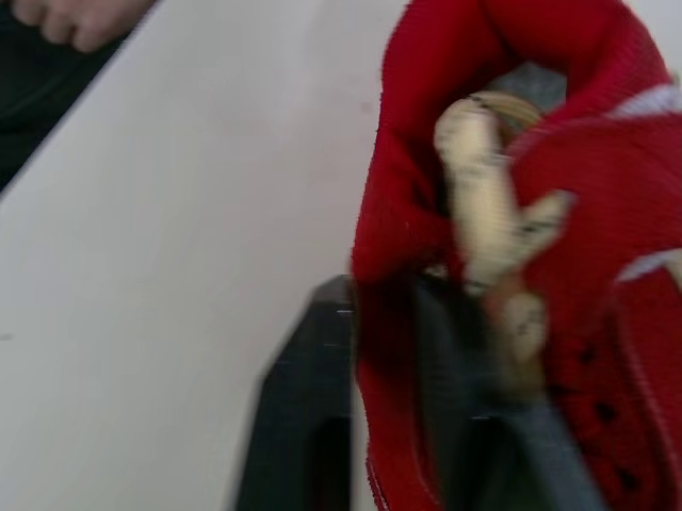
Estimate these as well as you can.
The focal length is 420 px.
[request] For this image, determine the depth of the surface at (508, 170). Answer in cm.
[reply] 7.2 centimeters
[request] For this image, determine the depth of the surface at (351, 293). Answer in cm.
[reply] 8.5 centimeters
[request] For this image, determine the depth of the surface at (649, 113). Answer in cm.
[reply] 6.6 centimeters
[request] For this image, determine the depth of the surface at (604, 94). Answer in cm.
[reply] 6.7 centimeters
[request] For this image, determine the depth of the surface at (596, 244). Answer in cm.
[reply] 6.4 centimeters
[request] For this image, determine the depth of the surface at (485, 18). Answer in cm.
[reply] 8.4 centimeters
